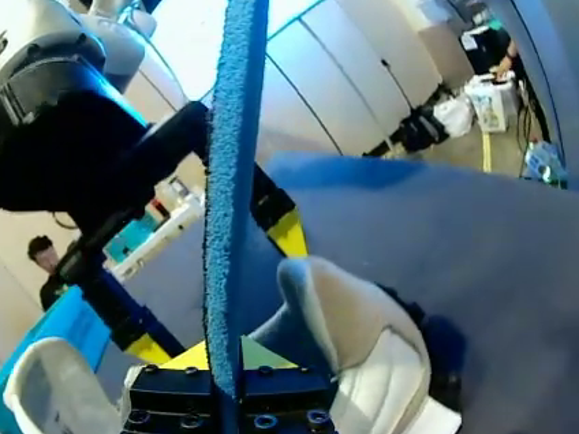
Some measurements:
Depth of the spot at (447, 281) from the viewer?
0.196 meters.
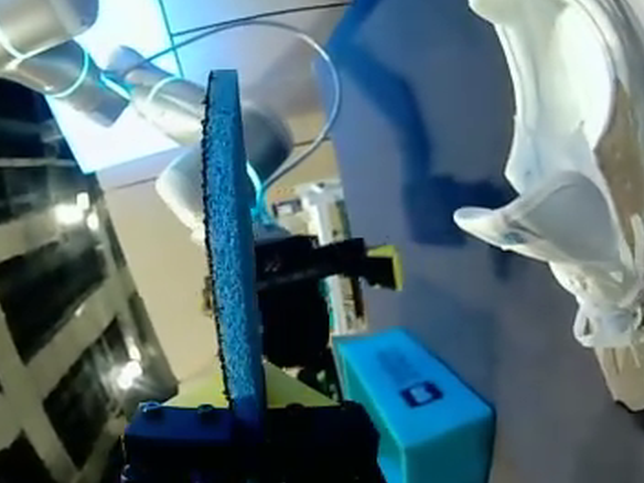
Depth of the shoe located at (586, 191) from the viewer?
0.131 meters.
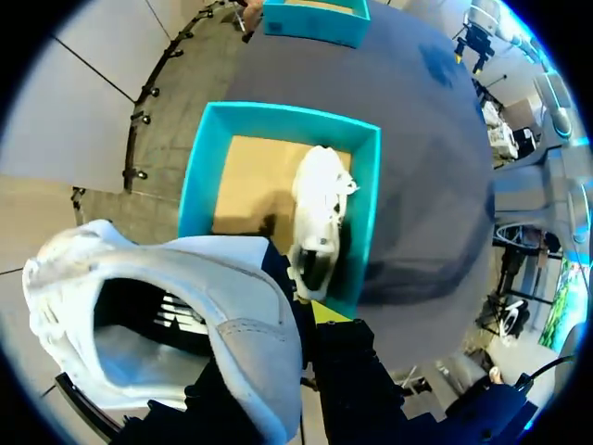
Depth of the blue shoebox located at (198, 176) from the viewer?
0.298 meters.
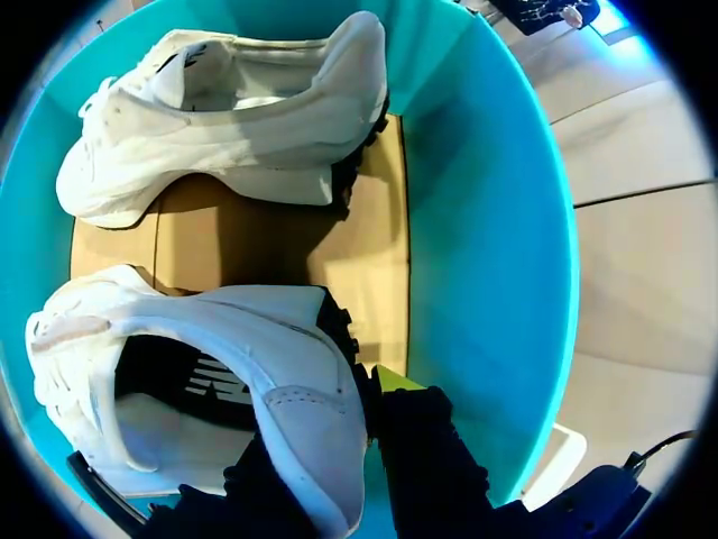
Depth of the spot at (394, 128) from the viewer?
0.190 meters.
